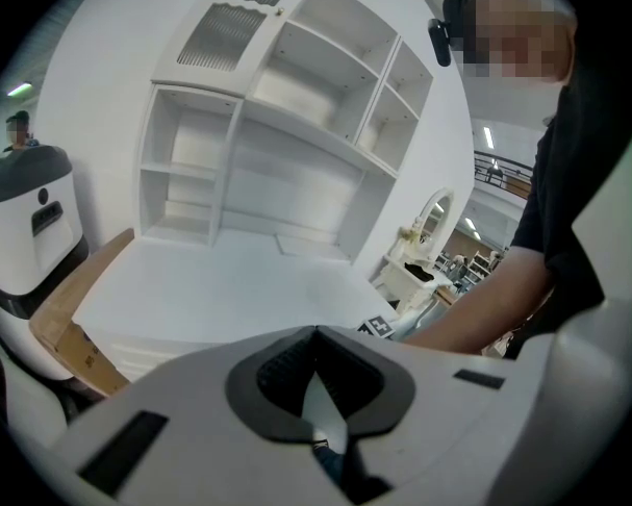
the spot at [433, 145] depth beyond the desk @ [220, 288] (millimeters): 518
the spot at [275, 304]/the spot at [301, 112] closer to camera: spot at [275, 304]
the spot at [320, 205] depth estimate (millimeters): 842
